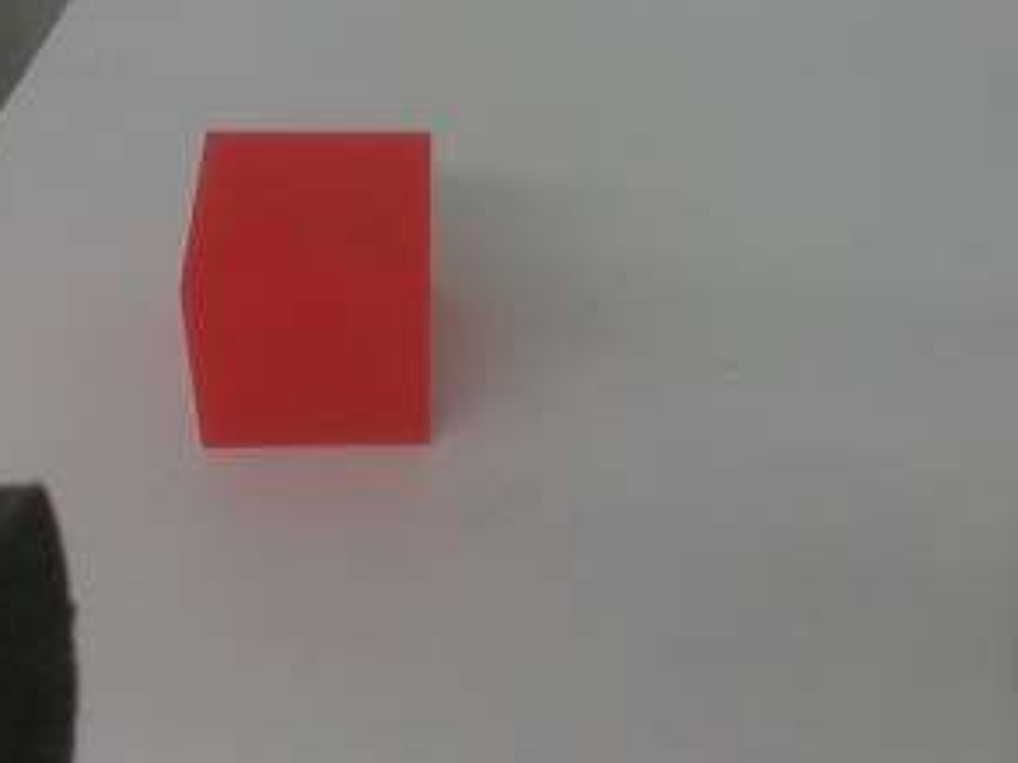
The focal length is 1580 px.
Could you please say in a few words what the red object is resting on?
A plain, pale grey surface
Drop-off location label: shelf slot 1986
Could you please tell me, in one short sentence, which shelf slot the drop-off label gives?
The drop-off label gives shelf slot 1986.
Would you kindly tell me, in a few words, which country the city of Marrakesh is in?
It is in Morocco
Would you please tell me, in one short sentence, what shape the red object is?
The red object is shaped like a cube.
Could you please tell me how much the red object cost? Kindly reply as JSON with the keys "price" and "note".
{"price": null, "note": "The price can't be told from the photo."}
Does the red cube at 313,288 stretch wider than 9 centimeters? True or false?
false
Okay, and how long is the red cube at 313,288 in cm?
7.0 centimeters
